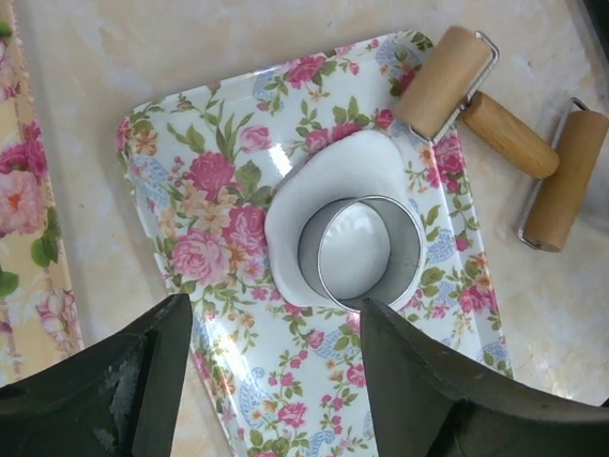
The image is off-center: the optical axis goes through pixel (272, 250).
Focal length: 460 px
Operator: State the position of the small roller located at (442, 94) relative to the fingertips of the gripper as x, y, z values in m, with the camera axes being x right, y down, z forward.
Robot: (0.105, -0.115, 0.133)
